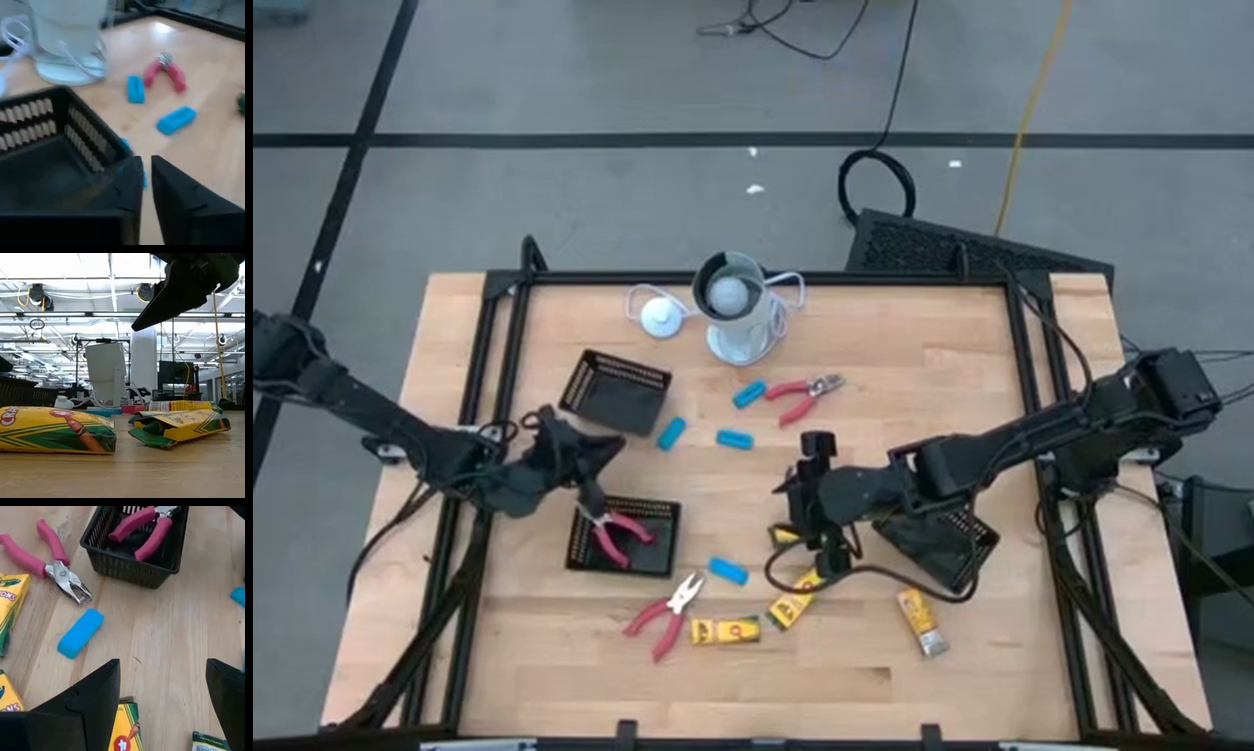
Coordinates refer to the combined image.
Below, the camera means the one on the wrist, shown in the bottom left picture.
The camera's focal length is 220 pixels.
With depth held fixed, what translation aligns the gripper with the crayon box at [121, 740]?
left 3 centimetres, down 10 centimetres
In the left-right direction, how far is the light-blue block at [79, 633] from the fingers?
left 8 centimetres
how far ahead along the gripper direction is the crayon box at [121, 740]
about 5 centimetres
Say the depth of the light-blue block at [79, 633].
about 23 centimetres
